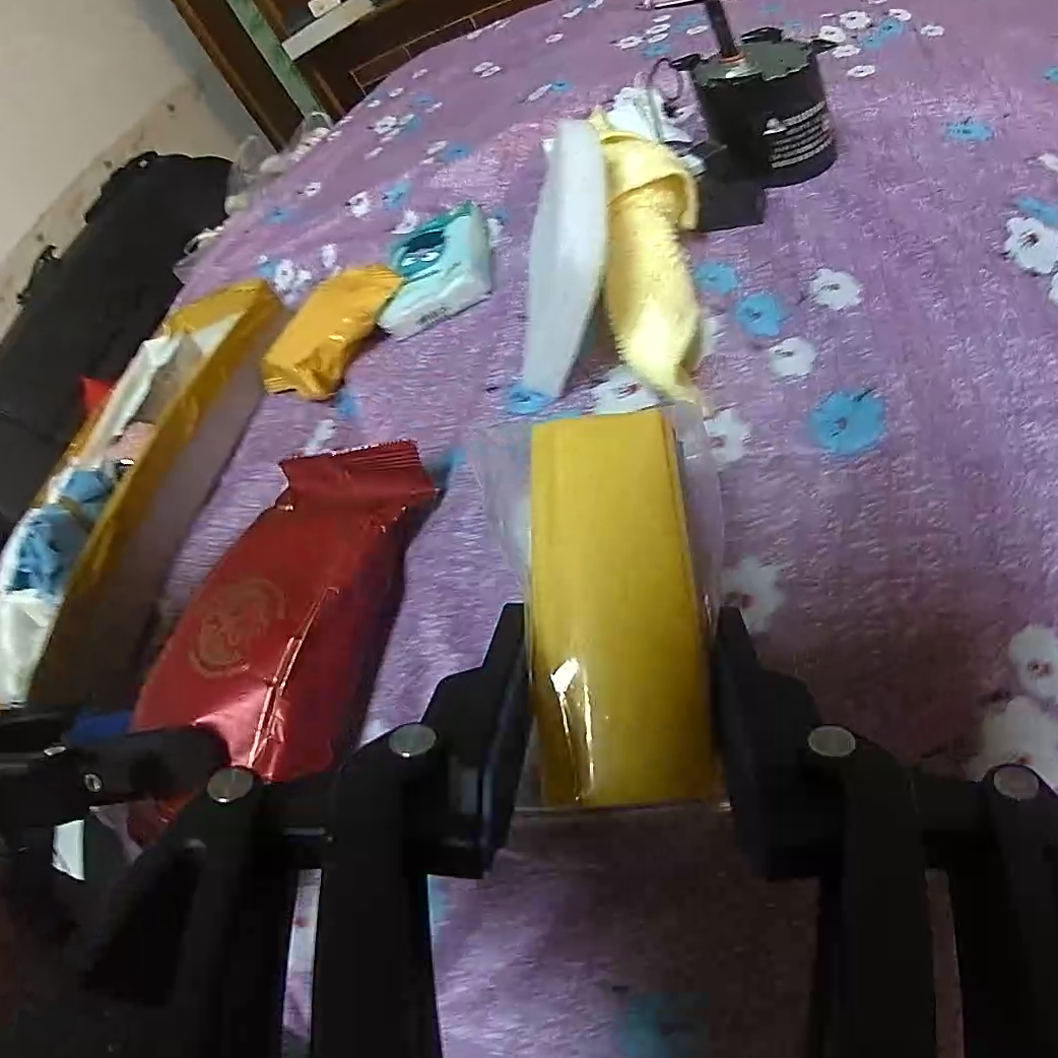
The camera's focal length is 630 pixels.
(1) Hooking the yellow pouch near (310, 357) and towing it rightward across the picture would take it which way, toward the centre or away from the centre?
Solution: toward the centre
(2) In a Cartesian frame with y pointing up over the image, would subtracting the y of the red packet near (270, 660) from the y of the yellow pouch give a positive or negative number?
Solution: positive
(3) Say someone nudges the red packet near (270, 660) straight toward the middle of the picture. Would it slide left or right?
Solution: right
